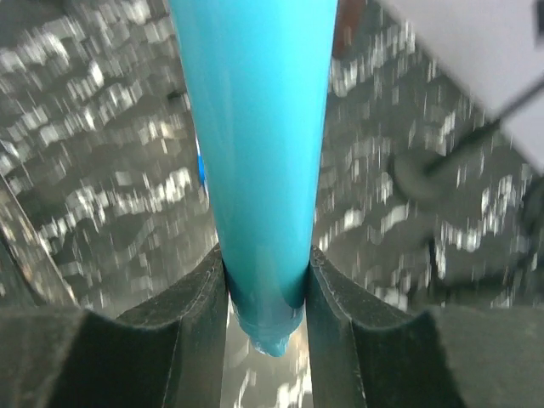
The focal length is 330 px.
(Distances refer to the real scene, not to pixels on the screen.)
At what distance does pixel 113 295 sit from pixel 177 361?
0.402m

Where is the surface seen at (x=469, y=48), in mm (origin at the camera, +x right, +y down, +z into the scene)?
(338, -271, 564)

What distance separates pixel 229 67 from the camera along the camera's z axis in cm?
6.2

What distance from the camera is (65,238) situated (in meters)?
0.423

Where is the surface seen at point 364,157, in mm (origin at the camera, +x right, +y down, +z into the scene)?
(144, -78, 523)

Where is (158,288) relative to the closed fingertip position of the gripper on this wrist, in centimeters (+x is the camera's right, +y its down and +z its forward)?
(-14.3, 8.3, 27.1)

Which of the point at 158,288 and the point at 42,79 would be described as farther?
the point at 42,79

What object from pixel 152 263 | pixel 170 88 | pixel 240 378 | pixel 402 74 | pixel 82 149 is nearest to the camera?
pixel 240 378

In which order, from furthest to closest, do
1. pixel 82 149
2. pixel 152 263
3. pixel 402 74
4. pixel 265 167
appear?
pixel 402 74 > pixel 82 149 > pixel 152 263 > pixel 265 167

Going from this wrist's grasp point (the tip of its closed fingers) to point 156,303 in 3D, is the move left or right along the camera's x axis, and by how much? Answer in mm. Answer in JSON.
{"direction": "left", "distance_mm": 27}

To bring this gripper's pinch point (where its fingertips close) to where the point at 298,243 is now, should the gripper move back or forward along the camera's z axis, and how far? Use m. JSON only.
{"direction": "back", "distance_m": 0.047}

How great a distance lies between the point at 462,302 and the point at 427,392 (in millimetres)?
513

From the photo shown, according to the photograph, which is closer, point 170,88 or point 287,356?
point 287,356

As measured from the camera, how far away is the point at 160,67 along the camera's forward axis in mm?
521

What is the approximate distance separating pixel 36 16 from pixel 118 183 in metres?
0.317

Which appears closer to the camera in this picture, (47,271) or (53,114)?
(47,271)

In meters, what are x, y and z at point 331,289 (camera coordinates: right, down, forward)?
(0.017, 0.023, 0.093)

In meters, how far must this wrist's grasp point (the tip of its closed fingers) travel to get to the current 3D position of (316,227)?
0.333

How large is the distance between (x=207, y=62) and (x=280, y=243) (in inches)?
2.10

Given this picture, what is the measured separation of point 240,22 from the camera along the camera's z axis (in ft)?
0.185

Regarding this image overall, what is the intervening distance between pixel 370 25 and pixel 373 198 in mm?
344

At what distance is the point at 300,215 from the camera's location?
0.094 m

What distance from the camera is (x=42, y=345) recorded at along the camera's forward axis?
0.032m

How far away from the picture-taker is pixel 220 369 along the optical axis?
11.0 cm

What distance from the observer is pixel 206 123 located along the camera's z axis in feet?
0.241

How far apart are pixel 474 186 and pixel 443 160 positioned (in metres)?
0.116

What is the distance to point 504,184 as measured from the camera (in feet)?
1.793
